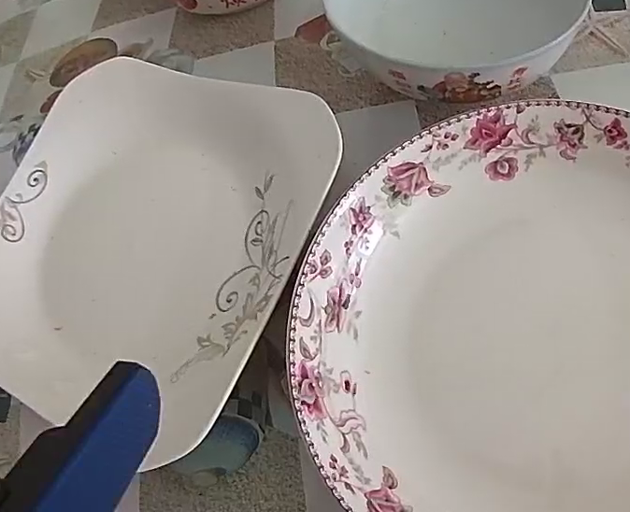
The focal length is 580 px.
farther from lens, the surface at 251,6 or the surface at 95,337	The surface at 251,6
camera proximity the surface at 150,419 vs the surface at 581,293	The surface at 150,419
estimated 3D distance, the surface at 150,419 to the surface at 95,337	5.8 inches
